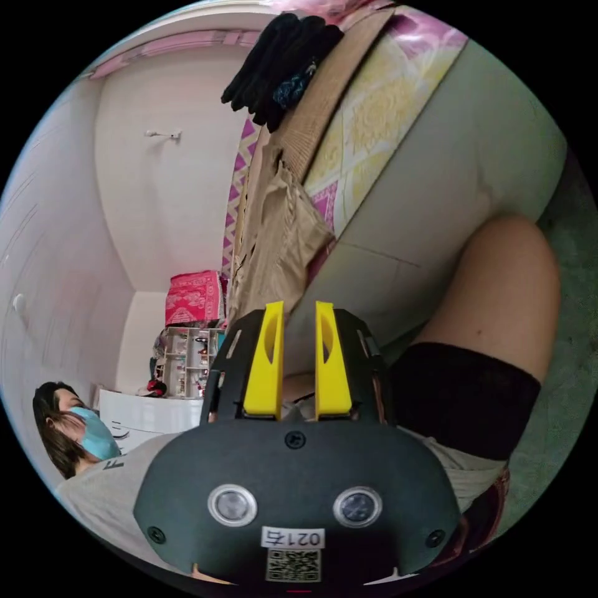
Are the camera and the spot at column 157, row 355 separated by more than 200 cm?
Answer: yes
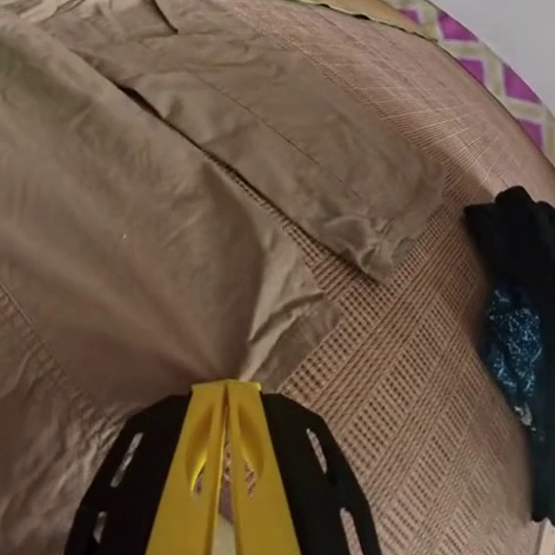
Are the camera and the spot at column 282, row 108 separated by more than 100 cm?
Answer: no
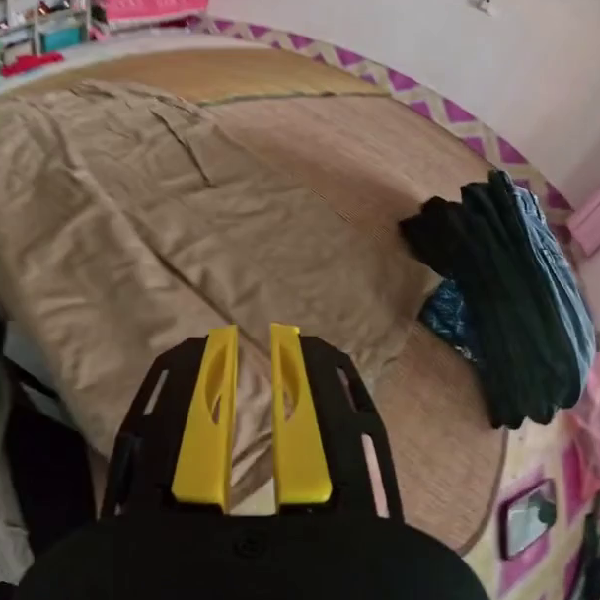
Are the camera and the spot at column 324, row 288 separated by more than 30 cm?
Answer: yes
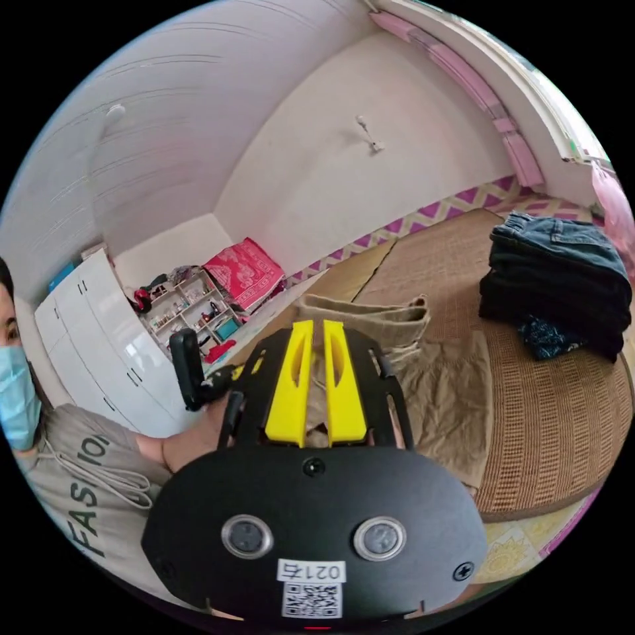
Are the camera and the spot at column 262, row 290 separated by more than 240 cm?
Answer: yes
